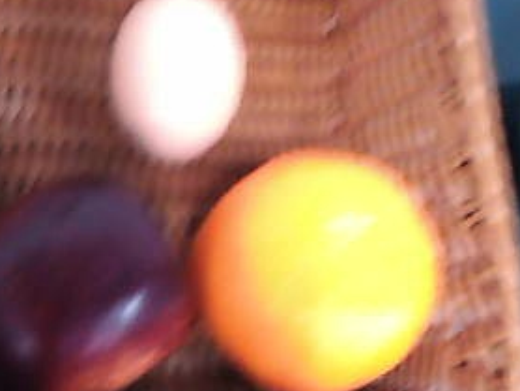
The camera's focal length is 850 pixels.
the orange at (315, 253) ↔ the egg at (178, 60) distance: 8.2 centimeters.
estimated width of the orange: 7.6 centimeters.
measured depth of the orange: 24.9 centimeters.
